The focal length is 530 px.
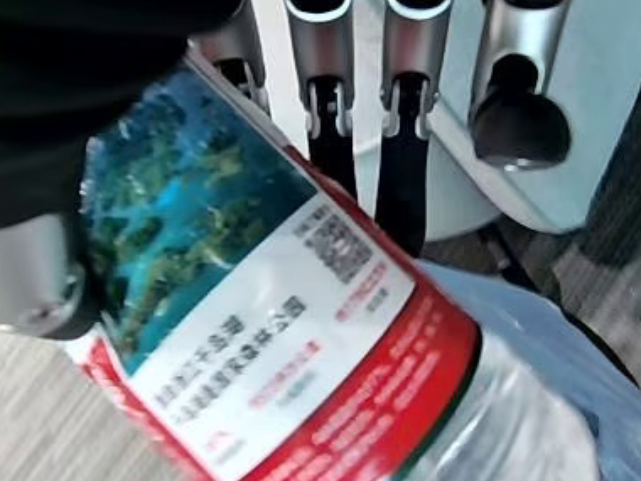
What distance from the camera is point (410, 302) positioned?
0.216 ft

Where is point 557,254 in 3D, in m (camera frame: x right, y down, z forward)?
(0.263, 0.014, 0.595)

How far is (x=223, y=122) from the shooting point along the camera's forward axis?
70mm

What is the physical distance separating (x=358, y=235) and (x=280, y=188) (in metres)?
0.01

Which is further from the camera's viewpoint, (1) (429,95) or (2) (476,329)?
(1) (429,95)

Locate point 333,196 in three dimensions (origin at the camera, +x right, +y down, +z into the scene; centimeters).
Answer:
(0.2, -0.6, 7.1)

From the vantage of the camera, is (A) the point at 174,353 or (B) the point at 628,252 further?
(B) the point at 628,252

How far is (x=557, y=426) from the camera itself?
0.233ft

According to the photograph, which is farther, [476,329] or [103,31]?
[476,329]

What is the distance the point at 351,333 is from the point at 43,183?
0.119ft

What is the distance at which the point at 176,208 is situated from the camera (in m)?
0.07

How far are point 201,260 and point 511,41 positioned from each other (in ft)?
0.27

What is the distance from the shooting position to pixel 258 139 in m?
0.07

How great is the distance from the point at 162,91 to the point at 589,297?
57.1 centimetres

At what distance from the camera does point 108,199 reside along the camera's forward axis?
0.07 metres

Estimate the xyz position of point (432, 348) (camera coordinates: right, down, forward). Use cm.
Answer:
(1.3, 1.2, 6.2)

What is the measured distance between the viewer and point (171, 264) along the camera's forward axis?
64 mm

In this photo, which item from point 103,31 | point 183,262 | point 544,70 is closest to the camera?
point 103,31

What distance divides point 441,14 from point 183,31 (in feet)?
0.29

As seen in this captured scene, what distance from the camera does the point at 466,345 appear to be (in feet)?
0.22

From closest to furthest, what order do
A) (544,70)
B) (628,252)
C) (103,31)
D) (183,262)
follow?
1. (103,31)
2. (183,262)
3. (544,70)
4. (628,252)

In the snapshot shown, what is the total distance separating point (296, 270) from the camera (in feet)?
0.21

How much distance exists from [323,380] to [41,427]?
1.07m
